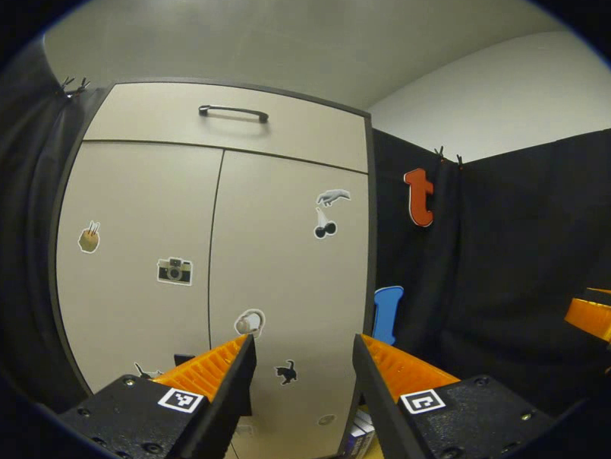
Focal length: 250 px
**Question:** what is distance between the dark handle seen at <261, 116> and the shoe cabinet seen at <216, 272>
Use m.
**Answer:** around 0.309 m

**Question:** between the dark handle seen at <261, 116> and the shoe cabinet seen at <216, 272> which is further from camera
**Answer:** the dark handle

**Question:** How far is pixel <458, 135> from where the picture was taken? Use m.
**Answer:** around 1.397 m

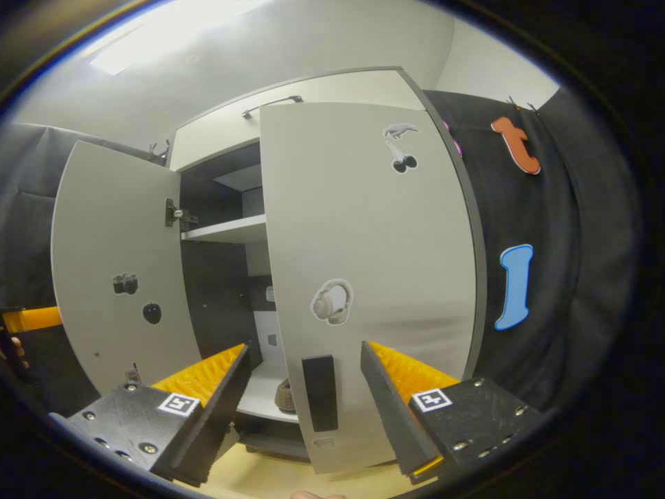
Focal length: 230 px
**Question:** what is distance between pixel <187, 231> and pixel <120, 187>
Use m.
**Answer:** around 0.182 m

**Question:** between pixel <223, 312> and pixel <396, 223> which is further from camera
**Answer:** pixel <223, 312>

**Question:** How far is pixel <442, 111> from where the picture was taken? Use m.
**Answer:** around 0.570 m

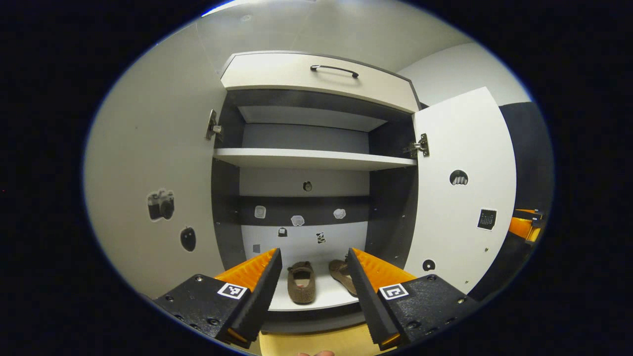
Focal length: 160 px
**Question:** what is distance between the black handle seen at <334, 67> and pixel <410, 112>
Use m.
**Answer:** around 0.230 m

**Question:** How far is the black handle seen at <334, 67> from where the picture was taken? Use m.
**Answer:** around 0.266 m

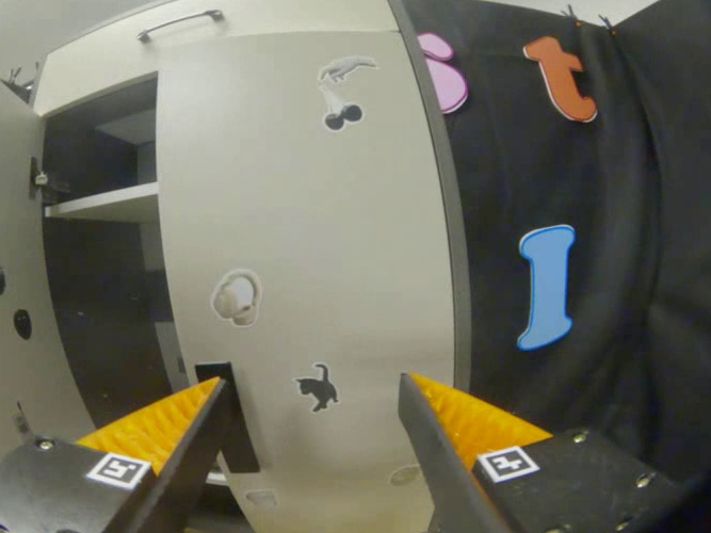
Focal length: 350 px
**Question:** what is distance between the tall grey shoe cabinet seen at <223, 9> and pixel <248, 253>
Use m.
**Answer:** around 0.348 m

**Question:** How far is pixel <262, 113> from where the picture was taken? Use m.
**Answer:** around 0.285 m

